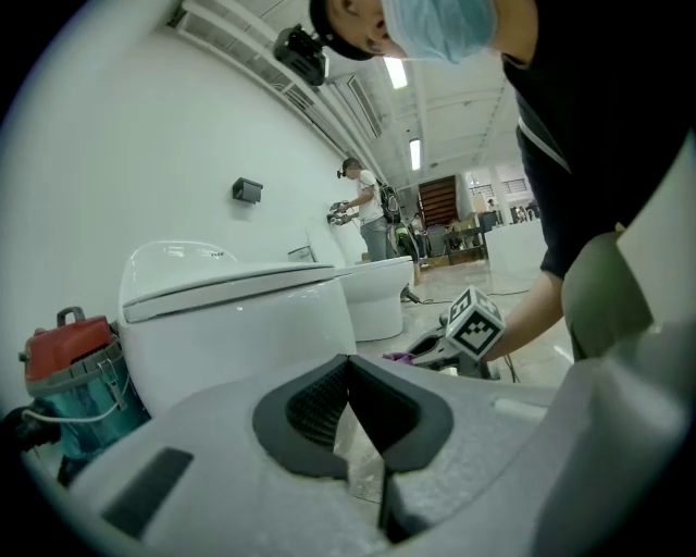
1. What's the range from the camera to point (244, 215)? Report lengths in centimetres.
Roughly 93.3 centimetres.
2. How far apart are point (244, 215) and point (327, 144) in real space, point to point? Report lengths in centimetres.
Around 223.1 centimetres.
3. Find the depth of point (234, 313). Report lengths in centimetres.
It's roughly 11.8 centimetres from the lens.
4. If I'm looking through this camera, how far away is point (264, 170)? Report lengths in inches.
That's 43.9 inches.
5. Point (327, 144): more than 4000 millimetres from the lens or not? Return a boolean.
False
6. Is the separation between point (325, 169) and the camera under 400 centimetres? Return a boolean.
True
